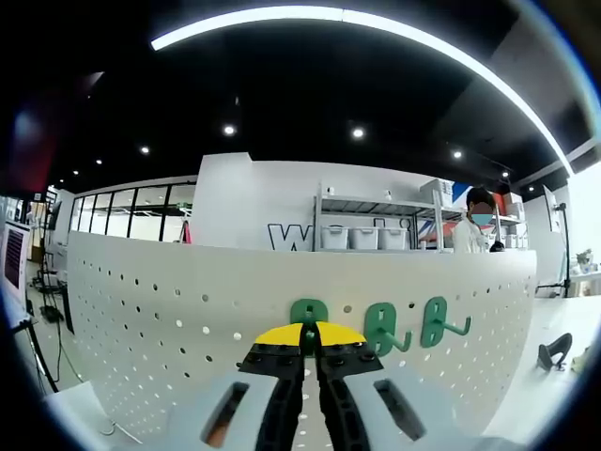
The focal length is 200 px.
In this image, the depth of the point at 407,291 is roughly 5.1 in.
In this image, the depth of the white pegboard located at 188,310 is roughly 4.9 in.
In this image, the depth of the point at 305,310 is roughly 4.9 in.
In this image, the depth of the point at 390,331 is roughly 4.9 in.
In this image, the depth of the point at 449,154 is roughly 95.1 in.
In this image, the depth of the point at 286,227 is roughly 102.4 in.
